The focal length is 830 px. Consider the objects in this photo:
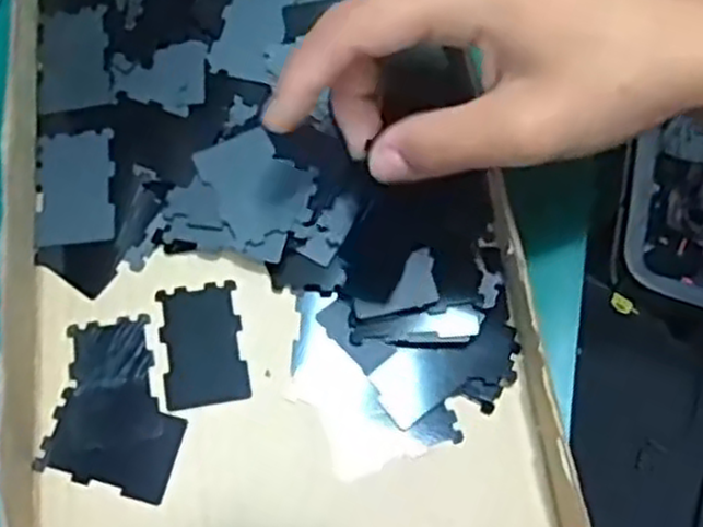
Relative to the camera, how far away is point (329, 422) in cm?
33.1

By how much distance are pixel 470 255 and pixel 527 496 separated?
10.2cm

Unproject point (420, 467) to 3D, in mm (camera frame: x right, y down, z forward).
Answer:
(27, 81, 328)

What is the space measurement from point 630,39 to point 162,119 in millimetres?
203

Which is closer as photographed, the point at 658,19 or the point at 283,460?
the point at 658,19

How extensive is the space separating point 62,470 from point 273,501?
0.271ft

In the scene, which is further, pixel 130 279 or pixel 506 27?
pixel 130 279

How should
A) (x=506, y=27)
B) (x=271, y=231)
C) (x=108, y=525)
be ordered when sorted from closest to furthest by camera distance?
1. (x=506, y=27)
2. (x=108, y=525)
3. (x=271, y=231)

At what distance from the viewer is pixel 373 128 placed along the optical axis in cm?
32.6

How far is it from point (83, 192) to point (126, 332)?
0.219 ft

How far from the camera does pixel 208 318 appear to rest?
346mm

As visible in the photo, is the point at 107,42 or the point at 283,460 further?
the point at 107,42

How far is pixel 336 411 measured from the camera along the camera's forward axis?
333 mm

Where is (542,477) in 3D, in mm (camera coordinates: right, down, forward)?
(75, 84, 327)

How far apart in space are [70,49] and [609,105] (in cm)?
24.5

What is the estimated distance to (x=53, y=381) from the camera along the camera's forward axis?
1.089 feet

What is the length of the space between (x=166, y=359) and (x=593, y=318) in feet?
1.035

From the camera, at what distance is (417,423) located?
0.335m

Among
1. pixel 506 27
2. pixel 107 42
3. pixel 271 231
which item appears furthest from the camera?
pixel 107 42

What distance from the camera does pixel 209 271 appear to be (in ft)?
1.158

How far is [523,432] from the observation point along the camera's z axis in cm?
33.4

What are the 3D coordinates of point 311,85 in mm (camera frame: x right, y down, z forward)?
(-14, -63, 292)

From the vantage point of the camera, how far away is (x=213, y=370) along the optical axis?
338 mm
